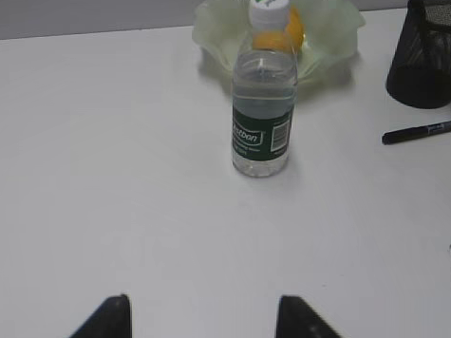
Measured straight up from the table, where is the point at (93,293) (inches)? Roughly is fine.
~0 in
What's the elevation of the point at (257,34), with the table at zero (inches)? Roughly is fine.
~6 in
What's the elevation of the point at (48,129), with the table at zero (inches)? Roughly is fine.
~0 in
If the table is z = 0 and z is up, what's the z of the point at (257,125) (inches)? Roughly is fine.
~3 in
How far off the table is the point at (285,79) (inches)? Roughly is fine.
~4 in
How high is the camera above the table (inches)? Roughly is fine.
~13 in
